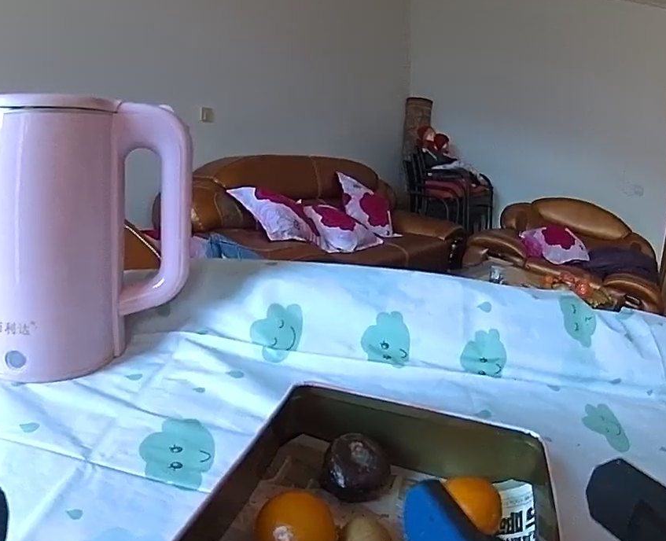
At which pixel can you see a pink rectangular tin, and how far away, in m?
[375,403], 0.263 m

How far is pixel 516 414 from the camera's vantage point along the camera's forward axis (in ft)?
1.15

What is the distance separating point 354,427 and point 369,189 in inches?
131.67

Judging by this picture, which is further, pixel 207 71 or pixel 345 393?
pixel 207 71

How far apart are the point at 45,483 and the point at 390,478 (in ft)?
0.62

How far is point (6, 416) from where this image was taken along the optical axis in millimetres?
249

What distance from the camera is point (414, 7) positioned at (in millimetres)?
4389

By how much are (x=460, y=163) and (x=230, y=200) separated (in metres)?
2.37

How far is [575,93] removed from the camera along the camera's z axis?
369.4 centimetres

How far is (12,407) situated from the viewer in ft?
0.85

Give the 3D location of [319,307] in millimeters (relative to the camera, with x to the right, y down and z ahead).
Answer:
(-12, 33, 428)

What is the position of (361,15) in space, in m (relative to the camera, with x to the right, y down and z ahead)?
(0.374, -2.203, 3.773)

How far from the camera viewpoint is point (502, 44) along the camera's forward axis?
157.08 inches

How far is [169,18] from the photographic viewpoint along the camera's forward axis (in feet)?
7.64

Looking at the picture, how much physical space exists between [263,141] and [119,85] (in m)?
1.10

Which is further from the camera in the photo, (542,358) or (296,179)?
(296,179)

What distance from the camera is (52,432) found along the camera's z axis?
0.805 feet

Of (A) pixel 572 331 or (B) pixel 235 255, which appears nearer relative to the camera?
(A) pixel 572 331

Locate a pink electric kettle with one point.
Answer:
(57, 233)
